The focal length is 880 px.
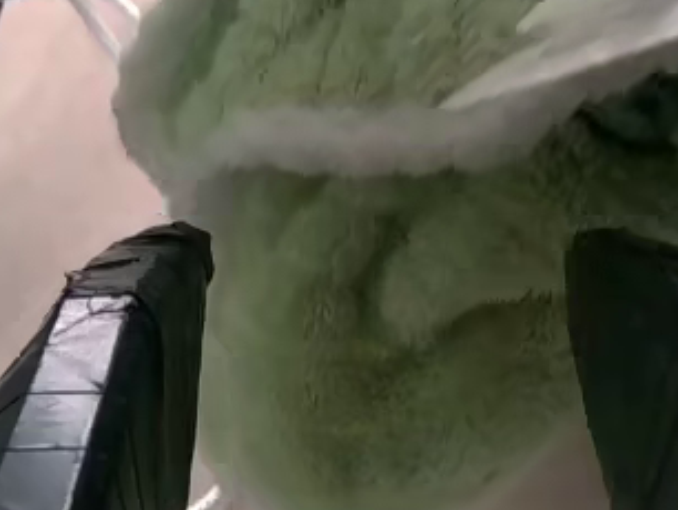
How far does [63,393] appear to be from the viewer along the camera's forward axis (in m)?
0.064

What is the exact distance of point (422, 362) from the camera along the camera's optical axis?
0.357ft

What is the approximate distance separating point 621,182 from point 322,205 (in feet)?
0.109

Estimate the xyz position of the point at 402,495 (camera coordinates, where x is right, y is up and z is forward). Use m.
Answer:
(0.008, -0.030, 0.113)

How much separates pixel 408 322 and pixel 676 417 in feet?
0.127

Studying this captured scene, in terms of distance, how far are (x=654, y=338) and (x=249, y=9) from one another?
5.5cm

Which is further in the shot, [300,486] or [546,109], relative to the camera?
[300,486]

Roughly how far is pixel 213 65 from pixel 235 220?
19 mm

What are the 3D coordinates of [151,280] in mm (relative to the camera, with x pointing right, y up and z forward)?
(-17, -2, 81)

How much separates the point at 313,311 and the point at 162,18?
4.0 centimetres

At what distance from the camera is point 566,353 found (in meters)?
0.105

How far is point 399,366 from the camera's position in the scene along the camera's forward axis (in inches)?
4.30

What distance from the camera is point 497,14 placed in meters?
0.082

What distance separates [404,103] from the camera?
88mm

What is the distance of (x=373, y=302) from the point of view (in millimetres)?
106

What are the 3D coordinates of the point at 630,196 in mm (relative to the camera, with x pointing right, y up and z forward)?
(32, 6, 97)

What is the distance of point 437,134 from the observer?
8.6 centimetres

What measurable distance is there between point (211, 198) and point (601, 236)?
0.150 feet

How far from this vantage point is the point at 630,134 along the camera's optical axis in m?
0.095
